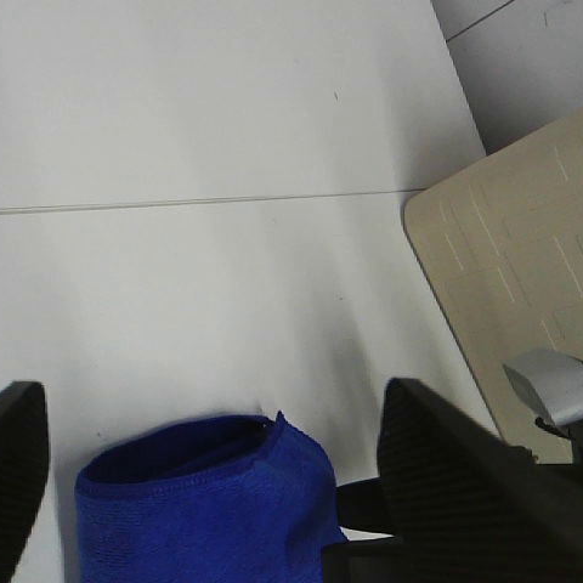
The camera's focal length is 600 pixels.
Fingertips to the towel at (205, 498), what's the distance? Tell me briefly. The towel at (205, 498) sits 16.3 cm from the gripper's fingertips.
